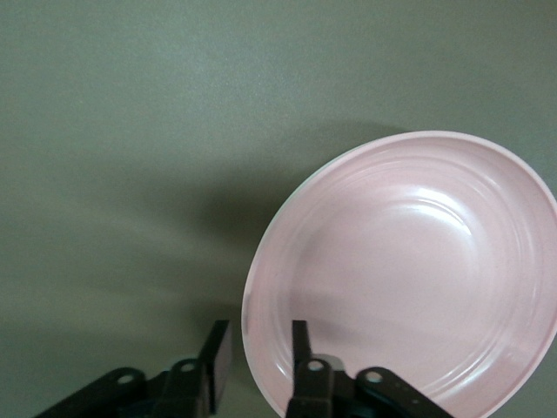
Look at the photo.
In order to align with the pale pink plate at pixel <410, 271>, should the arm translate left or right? Hmm, right.
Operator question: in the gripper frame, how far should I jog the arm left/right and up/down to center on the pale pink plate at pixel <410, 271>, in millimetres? It's 90 millimetres to the right and 23 millimetres up in the gripper's frame.
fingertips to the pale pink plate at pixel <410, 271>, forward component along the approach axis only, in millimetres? About 45 millimetres.
